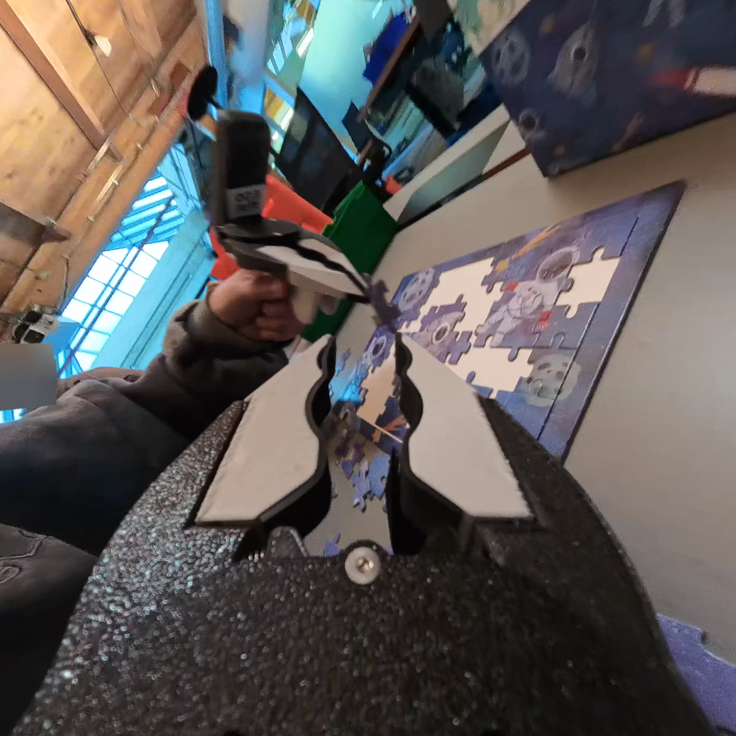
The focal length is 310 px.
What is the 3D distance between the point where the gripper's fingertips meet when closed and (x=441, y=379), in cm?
5.9

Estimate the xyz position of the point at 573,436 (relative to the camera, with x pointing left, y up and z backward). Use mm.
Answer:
(-100, -33, -150)

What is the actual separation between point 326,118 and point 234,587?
19.316ft

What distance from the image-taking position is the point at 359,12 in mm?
3520

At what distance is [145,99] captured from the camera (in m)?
4.204

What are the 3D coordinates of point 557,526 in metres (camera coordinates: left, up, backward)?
(-0.037, -0.031, -0.061)

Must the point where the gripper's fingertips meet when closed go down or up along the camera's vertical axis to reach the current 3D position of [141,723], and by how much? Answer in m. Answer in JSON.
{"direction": "down", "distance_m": 0.058}

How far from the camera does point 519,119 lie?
9.67 inches

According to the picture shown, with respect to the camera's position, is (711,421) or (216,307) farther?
(216,307)

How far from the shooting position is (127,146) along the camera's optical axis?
4.242 meters

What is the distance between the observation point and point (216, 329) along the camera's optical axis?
33.2 centimetres

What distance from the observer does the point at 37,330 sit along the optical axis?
3.623m

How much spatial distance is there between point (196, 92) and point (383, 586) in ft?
10.931

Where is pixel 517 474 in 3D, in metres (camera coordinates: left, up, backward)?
(-0.034, -0.025, -0.071)

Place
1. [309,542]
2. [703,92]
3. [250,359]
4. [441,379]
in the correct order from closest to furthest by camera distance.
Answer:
[441,379] → [703,92] → [309,542] → [250,359]

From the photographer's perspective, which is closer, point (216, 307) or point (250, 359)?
point (216, 307)

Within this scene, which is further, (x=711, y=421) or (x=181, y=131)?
(x=181, y=131)

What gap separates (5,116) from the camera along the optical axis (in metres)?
2.878

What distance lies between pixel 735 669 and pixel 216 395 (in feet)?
1.359

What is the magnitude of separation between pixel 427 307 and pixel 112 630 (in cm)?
32.9

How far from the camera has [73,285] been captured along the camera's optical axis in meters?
4.225

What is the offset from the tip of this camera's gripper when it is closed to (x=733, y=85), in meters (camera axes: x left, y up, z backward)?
(-0.186, 0.128, -0.004)

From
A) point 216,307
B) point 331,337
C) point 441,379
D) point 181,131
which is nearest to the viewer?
point 441,379

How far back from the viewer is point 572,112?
216 millimetres

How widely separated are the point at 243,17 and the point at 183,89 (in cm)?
123.4

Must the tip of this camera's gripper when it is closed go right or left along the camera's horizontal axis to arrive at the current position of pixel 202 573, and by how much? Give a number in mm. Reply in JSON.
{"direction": "left", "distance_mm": 28}

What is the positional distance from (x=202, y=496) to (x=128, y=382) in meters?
0.430
